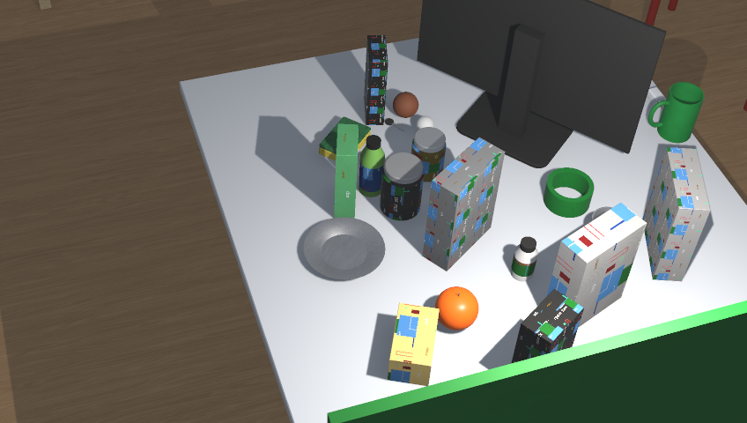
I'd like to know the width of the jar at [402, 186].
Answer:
~0.08 m
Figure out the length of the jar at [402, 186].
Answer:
~0.14 m
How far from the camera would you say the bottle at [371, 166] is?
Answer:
~2.19 m
